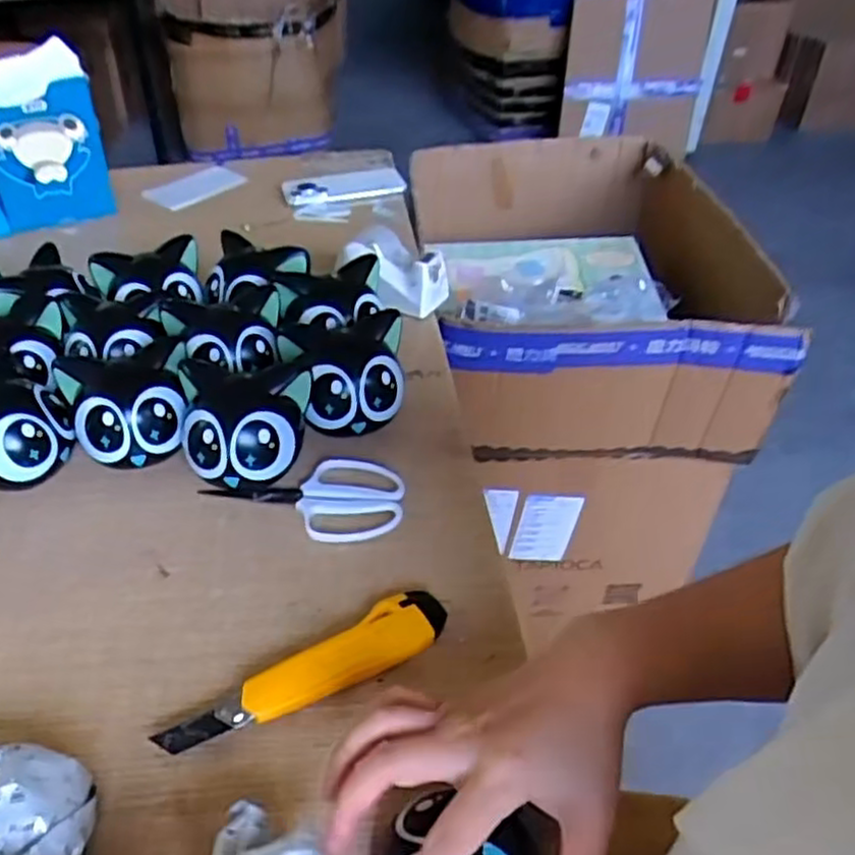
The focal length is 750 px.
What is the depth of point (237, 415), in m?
0.54
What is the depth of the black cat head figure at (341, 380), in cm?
61.6
